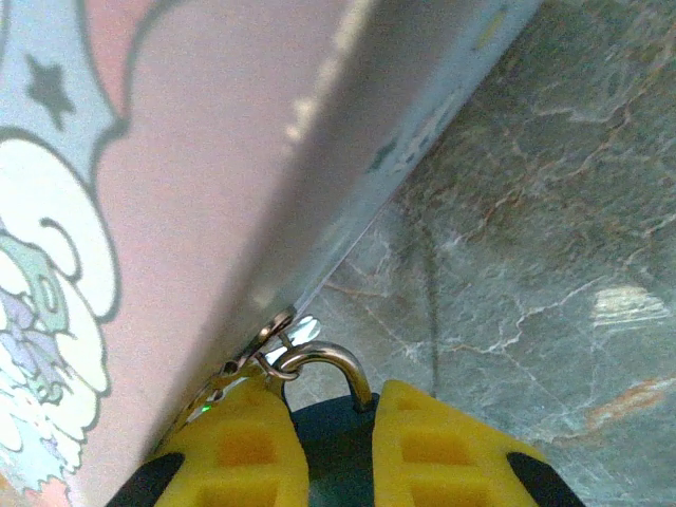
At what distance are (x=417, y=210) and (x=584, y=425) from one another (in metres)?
0.072

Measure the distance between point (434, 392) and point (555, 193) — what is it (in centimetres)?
7.1

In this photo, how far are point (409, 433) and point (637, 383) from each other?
0.063 metres

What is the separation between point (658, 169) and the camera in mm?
77

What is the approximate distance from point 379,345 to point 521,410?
0.144 feet

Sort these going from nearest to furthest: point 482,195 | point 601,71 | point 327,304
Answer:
point 601,71
point 482,195
point 327,304

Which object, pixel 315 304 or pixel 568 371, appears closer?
pixel 568 371

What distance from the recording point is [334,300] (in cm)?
13.1

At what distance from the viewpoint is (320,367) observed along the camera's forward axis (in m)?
0.148

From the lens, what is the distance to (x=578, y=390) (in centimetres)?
10.4

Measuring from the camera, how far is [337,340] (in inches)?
5.43

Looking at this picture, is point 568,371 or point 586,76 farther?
point 568,371

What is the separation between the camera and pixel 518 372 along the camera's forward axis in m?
0.110

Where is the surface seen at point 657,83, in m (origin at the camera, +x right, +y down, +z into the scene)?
(0.056, -0.029, 0.072)

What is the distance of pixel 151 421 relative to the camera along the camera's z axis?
0.213ft

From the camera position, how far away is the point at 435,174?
3.86 inches

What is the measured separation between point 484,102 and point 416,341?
2.71 inches

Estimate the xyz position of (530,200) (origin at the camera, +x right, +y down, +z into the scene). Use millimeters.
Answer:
(41, -11, 90)

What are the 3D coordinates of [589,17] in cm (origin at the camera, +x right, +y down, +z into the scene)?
(4.4, -4.1, 7.3)

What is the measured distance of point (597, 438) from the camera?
108mm

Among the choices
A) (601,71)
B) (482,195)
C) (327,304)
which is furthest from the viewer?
(327,304)
